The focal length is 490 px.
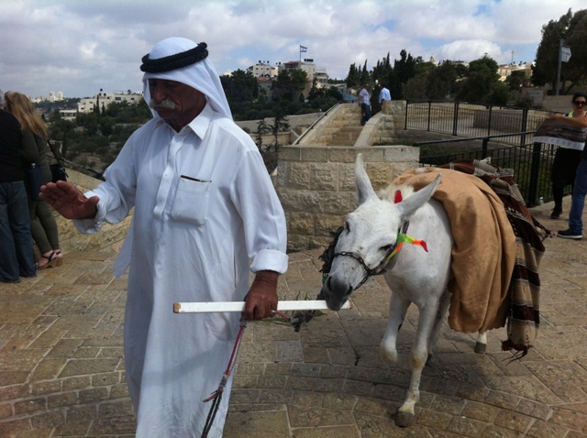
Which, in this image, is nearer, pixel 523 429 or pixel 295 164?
pixel 523 429

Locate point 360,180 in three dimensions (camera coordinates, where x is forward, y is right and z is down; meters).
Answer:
(2.63, 0.37, -0.21)

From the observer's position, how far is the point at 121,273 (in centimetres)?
257

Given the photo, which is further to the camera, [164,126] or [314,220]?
[314,220]

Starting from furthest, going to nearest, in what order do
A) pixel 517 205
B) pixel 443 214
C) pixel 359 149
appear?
pixel 359 149, pixel 517 205, pixel 443 214

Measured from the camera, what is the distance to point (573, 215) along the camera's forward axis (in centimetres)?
707

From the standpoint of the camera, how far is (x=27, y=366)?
3.76 metres

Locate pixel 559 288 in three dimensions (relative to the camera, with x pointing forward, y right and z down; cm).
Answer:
(544, 297, 78)

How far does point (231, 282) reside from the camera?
226cm

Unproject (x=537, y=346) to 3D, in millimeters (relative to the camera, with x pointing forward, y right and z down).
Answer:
(4125, 2068, 1086)

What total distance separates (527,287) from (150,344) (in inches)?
95.6

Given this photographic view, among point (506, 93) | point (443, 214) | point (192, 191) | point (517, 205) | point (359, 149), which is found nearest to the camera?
point (192, 191)

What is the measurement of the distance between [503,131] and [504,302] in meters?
18.4

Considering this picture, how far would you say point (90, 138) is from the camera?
173 ft

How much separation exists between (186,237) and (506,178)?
2.61 metres

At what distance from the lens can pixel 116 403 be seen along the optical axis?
332 cm

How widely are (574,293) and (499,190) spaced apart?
2.53 metres

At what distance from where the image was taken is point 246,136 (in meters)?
2.25

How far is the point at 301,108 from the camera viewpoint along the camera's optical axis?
76.9 metres

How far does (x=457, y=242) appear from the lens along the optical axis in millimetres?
2930

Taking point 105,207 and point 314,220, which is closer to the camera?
point 105,207

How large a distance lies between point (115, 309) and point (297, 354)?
204 cm

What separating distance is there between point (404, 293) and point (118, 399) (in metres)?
2.09
